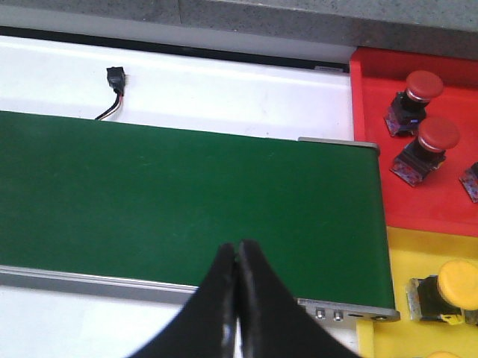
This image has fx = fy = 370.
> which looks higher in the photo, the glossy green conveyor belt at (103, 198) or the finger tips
the glossy green conveyor belt at (103, 198)
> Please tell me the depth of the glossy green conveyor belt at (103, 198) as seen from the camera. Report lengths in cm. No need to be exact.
32
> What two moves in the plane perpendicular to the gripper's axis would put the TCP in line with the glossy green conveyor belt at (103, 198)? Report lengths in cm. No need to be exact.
12 to the left; 6 down
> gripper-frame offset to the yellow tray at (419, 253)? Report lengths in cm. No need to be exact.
18 to the right; 14 down; 22 forward
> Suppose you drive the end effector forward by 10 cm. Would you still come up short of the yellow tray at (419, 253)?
yes
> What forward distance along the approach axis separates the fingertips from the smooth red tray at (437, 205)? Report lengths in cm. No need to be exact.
26
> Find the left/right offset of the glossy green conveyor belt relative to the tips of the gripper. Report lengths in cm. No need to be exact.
12 to the left
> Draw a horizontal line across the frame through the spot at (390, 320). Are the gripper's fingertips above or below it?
above
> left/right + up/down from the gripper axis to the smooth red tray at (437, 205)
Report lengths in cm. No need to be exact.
21 to the right; 10 down
